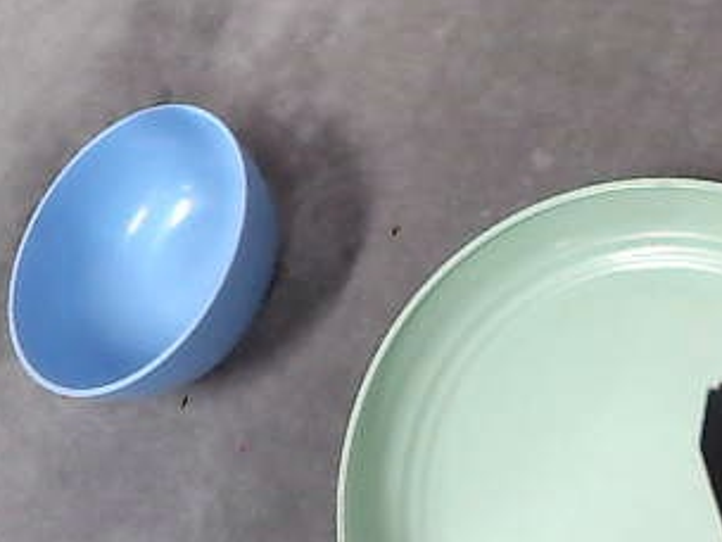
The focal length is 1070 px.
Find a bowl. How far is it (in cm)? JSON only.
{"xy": [138, 253], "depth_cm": 51.4}
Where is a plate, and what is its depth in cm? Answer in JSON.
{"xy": [666, 464], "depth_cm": 33.9}
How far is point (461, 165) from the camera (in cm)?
43.9
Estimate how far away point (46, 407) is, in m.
0.521
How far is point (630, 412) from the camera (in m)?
0.353
